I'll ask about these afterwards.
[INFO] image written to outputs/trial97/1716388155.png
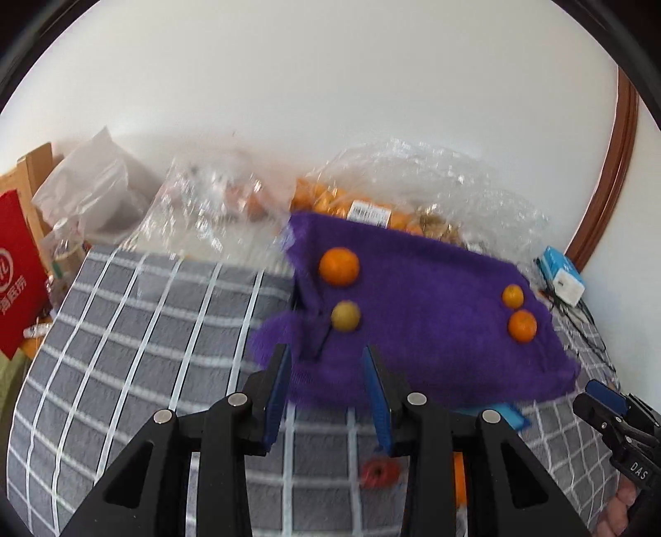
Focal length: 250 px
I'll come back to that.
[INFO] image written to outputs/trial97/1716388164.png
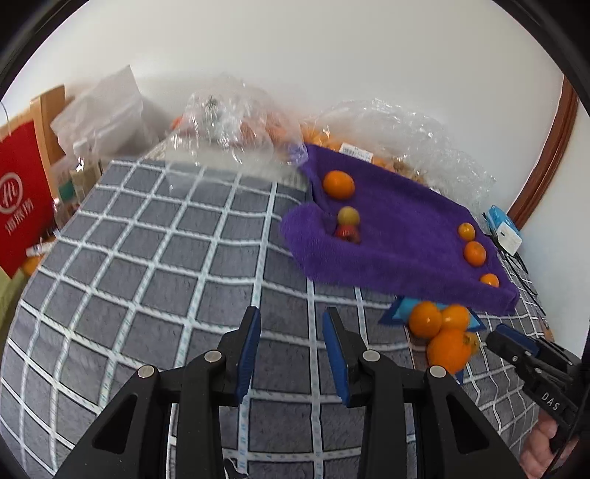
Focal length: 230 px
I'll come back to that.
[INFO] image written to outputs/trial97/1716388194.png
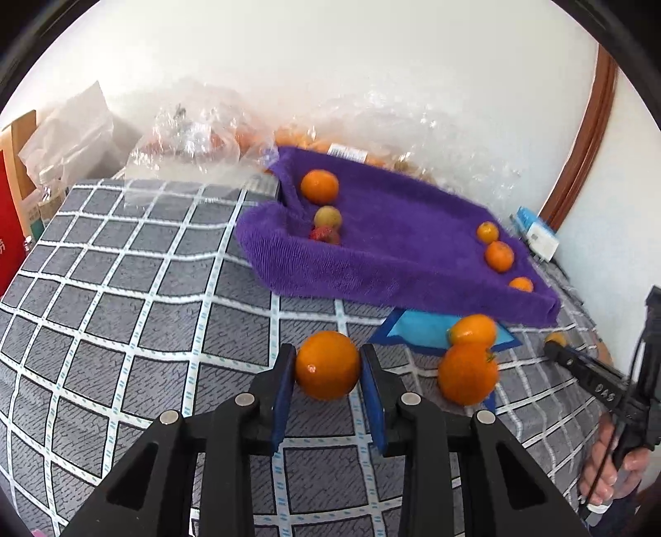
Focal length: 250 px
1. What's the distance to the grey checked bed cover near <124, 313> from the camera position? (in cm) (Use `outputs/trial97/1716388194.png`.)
11.9 centimeters
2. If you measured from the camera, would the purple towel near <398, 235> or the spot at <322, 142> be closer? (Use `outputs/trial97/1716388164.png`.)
The purple towel near <398, 235>
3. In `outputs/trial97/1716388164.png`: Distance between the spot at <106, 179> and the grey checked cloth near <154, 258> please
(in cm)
14.1 centimeters
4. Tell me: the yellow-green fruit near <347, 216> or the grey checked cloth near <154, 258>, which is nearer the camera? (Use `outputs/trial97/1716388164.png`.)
The grey checked cloth
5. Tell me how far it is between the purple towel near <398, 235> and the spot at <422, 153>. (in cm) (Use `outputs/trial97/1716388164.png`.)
26.5 centimeters
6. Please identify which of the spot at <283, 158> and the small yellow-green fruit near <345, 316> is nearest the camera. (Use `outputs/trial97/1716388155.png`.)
The small yellow-green fruit near <345, 316>
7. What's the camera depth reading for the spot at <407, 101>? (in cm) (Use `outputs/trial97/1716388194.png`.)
36.5 centimeters
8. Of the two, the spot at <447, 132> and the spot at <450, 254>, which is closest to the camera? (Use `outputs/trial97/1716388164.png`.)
The spot at <450, 254>
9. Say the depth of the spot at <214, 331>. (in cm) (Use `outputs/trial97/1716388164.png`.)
13.5 centimeters
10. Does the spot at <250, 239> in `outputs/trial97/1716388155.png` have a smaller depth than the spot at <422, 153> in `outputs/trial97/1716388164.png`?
Yep
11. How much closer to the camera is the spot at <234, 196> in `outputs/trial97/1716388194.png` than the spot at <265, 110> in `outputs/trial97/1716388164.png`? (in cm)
6.8 centimeters
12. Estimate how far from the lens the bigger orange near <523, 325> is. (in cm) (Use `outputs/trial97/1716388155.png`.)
23.2 centimeters
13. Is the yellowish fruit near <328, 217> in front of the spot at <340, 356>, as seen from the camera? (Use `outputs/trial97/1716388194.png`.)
Nope
